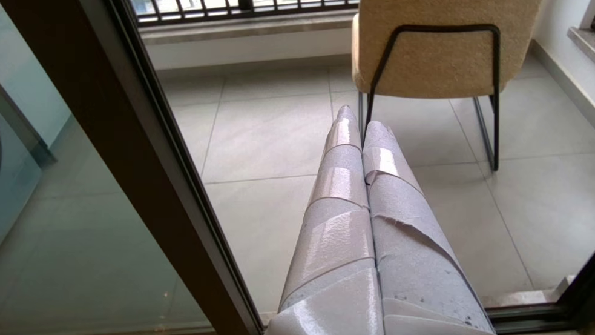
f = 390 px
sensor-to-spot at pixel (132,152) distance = 47.1 centimetres
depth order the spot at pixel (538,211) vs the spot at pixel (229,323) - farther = the spot at pixel (538,211)
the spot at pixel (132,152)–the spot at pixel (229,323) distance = 51.7 centimetres
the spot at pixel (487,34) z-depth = 113.7 centimetres
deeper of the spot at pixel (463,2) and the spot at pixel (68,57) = the spot at pixel (463,2)
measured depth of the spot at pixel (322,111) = 188.5 centimetres
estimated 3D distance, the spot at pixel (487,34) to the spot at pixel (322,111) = 88.4 centimetres
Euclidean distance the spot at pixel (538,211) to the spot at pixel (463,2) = 81.5 centimetres
